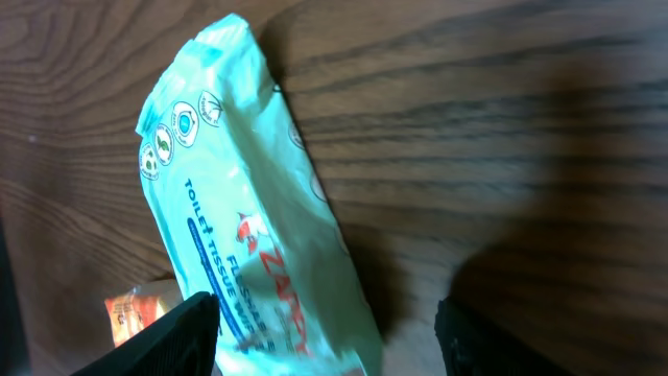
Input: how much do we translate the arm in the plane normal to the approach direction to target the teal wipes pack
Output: To aim the arm at the teal wipes pack, jog it 1.1 in to the left and 1.1 in up.
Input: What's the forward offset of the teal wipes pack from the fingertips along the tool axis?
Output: The forward offset of the teal wipes pack from the gripper's fingertips along the tool axis is 0.6 in.
